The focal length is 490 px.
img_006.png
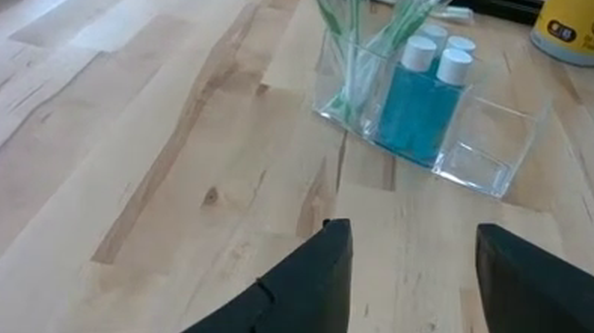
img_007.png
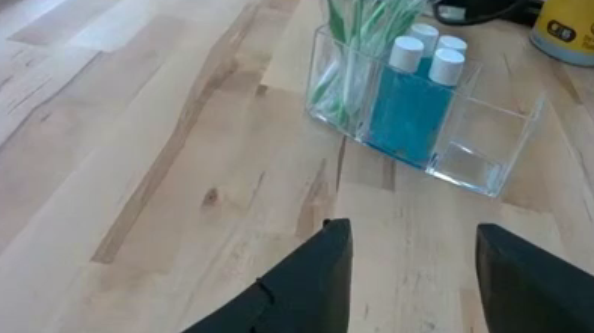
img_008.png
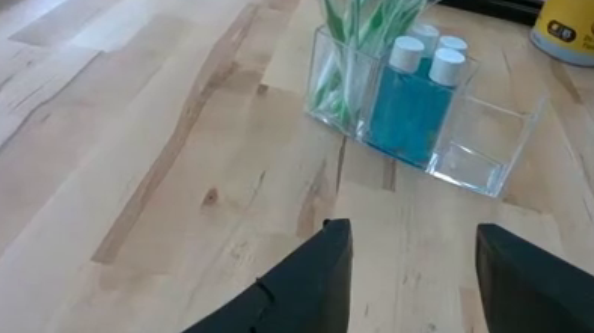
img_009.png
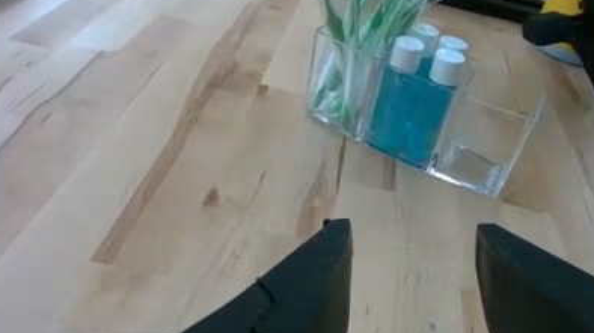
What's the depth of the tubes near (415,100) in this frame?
35.0 cm

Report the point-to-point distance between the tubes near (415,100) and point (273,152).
11.4 cm

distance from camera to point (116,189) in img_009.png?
34.0 cm

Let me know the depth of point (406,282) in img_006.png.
26.9 cm

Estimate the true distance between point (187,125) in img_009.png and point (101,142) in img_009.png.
6.0 cm

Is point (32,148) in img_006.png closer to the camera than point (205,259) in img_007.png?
no

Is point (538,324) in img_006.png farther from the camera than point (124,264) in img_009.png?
no

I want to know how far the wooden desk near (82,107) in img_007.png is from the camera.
34.2 cm

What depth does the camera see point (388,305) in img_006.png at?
25.9 cm

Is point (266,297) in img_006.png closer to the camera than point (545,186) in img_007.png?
yes

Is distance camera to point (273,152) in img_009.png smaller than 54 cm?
yes

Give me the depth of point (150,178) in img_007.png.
30.5 cm

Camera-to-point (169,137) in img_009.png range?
38.0 cm

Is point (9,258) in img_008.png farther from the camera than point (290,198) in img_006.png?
no

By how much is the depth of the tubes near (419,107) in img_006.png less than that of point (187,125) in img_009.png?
6.4 cm

